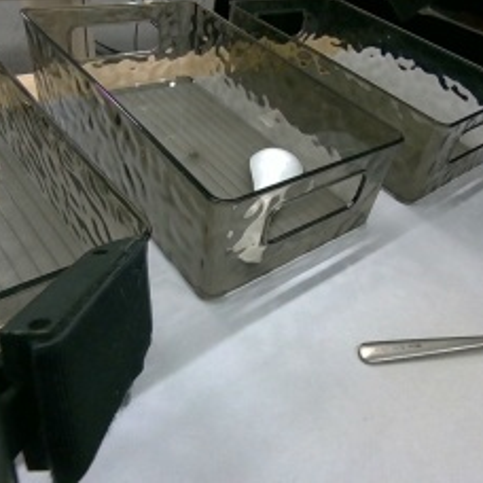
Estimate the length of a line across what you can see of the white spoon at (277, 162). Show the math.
Actual size ≈ 3.9 cm
Endpoints: (250, 173), (296, 156)
Apparent size = √((296 - 250)² + (173 - 156)²) = 49 px
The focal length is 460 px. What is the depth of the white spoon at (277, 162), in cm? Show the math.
Distance from the camera = focal length × actual size / apparent size = 460 × 3.9 / 49 = 36.6 cm
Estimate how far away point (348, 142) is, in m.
0.342
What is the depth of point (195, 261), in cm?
25.5
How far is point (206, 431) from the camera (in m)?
0.214
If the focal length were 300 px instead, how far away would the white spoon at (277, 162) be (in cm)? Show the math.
Distance from the camera = focal length × actual size / apparent size = 300 × 3.9 / 49 = 23.9 cm
